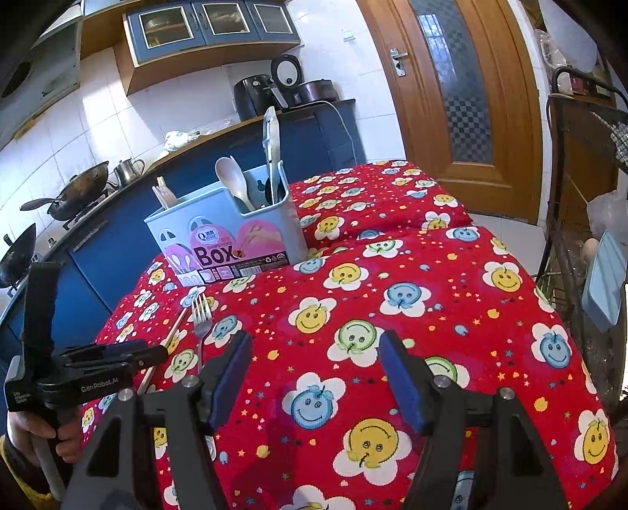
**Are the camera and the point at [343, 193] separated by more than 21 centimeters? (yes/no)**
yes

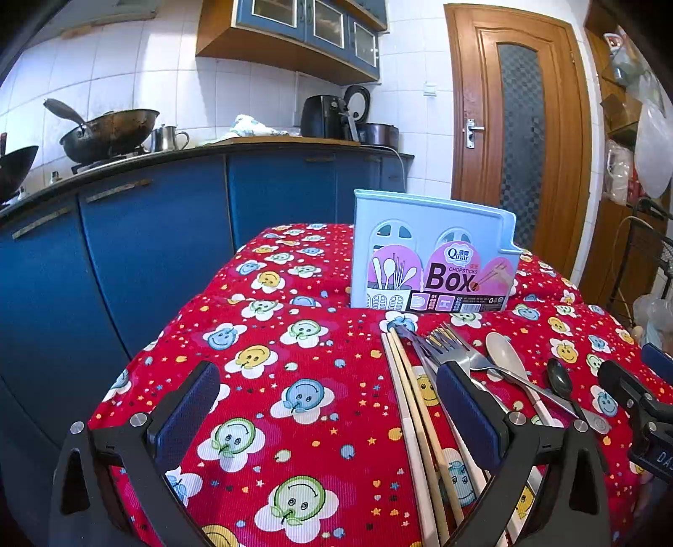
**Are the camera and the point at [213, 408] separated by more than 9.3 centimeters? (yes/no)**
yes

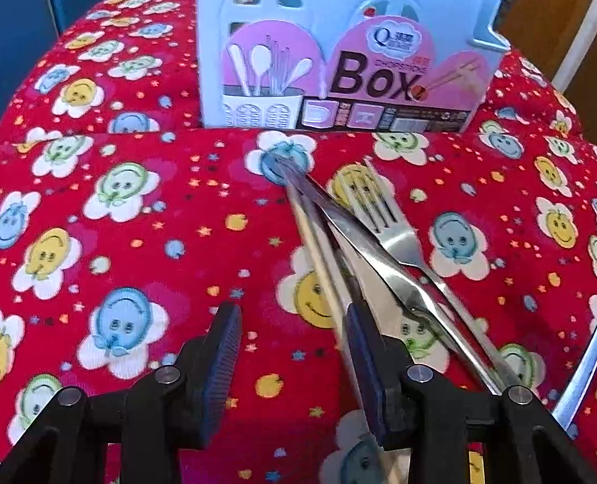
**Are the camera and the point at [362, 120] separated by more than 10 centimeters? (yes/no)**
yes

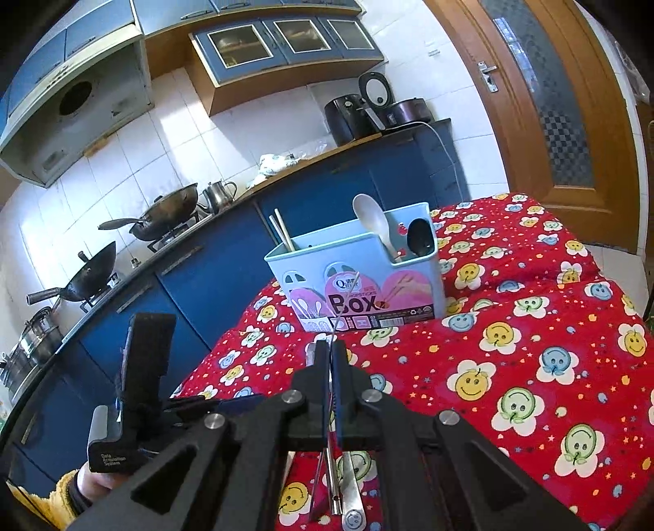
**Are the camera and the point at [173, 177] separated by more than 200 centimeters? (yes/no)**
no

